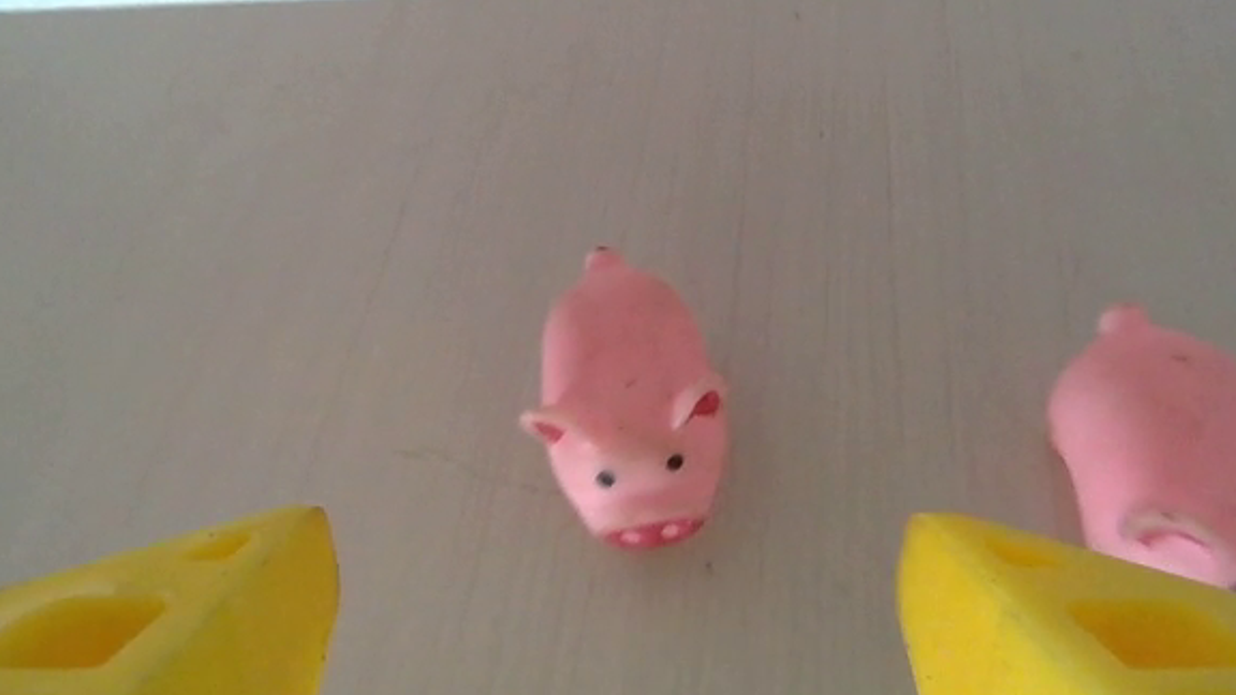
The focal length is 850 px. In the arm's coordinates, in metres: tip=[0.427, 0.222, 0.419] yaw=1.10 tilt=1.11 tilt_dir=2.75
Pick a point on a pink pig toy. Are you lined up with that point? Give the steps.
Pink pig toy: pixel (627, 419)
Where the gripper would land if it went straight down: (672, 660)
Offset right in the picture: about -0.003 m
Offset up in the picture: about 0.030 m
Picture right, in the arm's axes = (cos(yaw), sin(yaw)) = (cos(1.10), sin(1.10)) = (0.454, 0.891)
Picture up, in the arm's axes = (-sin(yaw), cos(yaw)) = (-0.891, 0.454)
Move = offset right * picture right + offset up * picture up = -0.003 * (0.454, 0.891) + 0.030 * (-0.891, 0.454) = (-0.028, 0.011) m
Target = tip + move = (0.427, 0.222) + (-0.028, 0.011) = (0.399, 0.233) m
Length of the move = sqrt((-0.028)^2 + 0.011^2) = 0.030 m
Lined up (within 0.02 m)? 0.030 >= 0.02, so no
